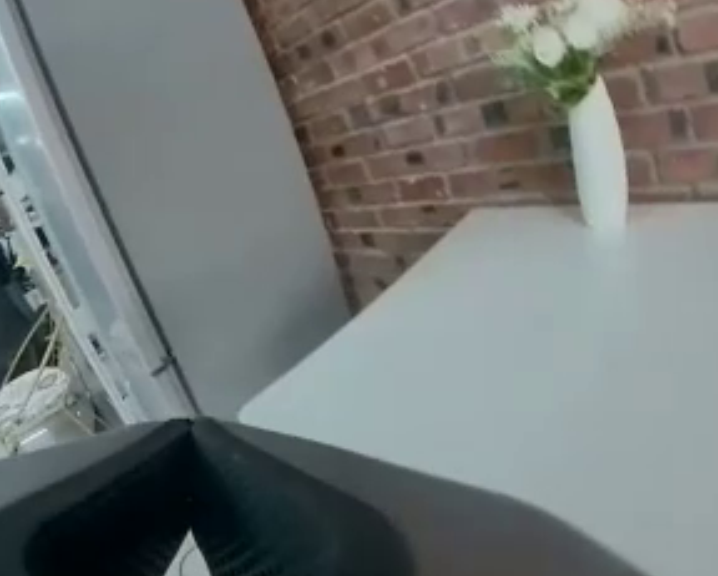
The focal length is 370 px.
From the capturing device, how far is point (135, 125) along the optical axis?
53.6cm

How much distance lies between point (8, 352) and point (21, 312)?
178 millimetres

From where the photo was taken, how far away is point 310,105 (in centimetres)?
86.4

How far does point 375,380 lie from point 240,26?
0.77m

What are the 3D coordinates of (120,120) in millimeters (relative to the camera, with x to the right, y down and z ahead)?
(-385, -291, 512)

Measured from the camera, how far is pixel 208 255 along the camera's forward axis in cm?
68.8

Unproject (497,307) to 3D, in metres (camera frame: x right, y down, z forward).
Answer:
(0.171, 0.025, 0.499)

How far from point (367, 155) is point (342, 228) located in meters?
0.22

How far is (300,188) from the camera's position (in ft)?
2.88

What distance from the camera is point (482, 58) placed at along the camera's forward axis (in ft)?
2.04

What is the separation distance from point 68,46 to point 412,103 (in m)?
0.65

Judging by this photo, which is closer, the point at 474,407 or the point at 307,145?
the point at 474,407

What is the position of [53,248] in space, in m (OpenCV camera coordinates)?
(-0.800, -0.097, 0.776)

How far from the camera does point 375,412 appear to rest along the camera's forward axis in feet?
1.26

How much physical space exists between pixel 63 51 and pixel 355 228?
77.3cm

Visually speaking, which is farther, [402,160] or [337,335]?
[402,160]

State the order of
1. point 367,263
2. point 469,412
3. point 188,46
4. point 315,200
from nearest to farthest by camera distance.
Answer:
point 469,412, point 188,46, point 315,200, point 367,263

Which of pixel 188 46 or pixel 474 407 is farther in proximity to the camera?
pixel 188 46

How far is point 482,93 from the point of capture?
2.158 ft

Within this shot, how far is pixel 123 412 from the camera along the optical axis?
1.05 m

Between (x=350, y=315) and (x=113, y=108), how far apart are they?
2.597 ft

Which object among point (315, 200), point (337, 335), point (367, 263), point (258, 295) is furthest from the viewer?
point (367, 263)

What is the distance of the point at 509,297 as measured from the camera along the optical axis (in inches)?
20.08
